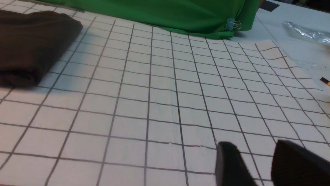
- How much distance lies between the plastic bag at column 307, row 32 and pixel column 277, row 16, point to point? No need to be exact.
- 16 centimetres
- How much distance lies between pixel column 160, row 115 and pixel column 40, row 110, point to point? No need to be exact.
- 16 centimetres
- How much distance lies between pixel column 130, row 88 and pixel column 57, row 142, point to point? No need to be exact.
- 14 centimetres
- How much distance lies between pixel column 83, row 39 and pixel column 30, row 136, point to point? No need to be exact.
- 27 centimetres
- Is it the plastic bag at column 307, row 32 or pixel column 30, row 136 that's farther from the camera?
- the plastic bag at column 307, row 32
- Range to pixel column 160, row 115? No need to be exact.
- 34 centimetres
